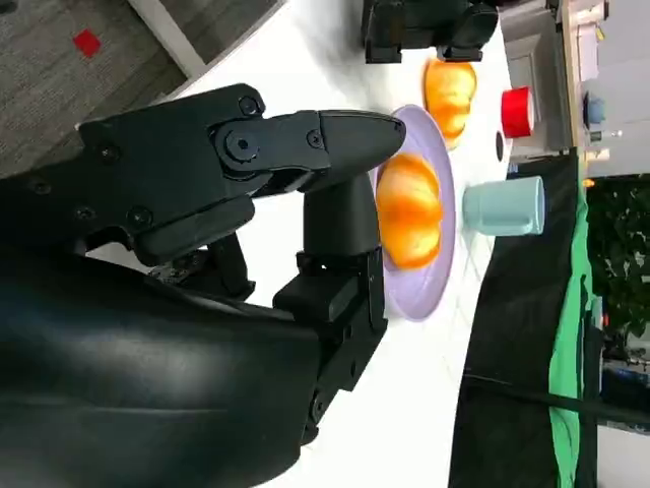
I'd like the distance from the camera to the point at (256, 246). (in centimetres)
About 22.8 centimetres
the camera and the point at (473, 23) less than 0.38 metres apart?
Yes
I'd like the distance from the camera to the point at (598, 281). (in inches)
About 151.5 inches
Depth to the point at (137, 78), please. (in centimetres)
About 88.0 centimetres
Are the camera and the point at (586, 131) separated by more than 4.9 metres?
No
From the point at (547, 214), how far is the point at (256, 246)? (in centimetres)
About 101.1 centimetres
